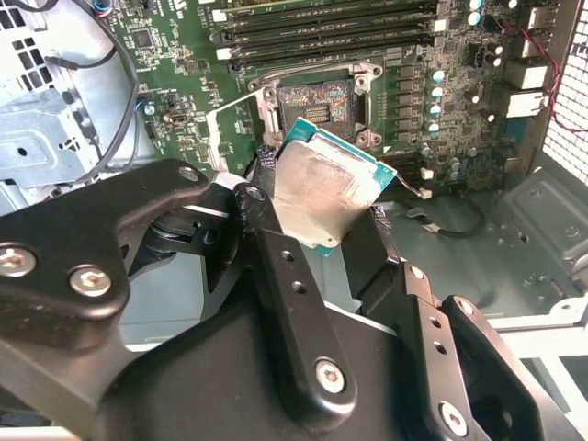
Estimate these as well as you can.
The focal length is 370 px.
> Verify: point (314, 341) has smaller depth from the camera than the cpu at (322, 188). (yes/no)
yes
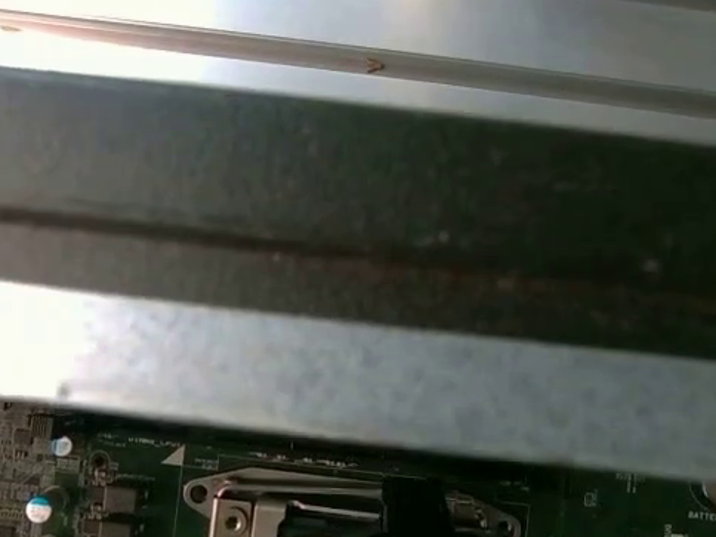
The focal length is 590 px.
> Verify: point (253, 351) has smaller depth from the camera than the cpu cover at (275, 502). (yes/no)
yes
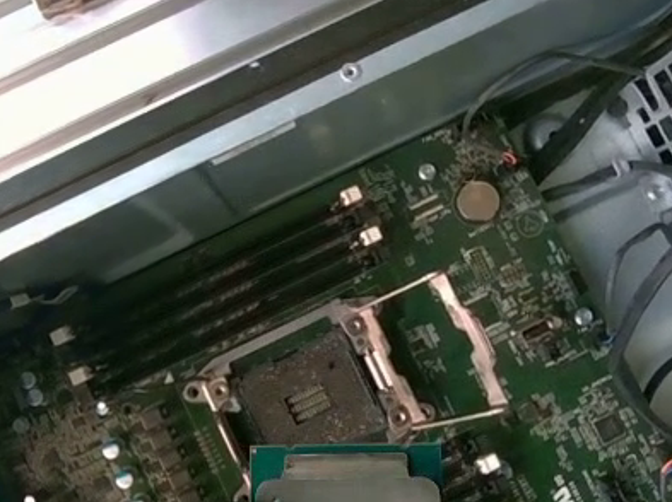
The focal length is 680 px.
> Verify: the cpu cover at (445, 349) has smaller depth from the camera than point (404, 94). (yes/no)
no
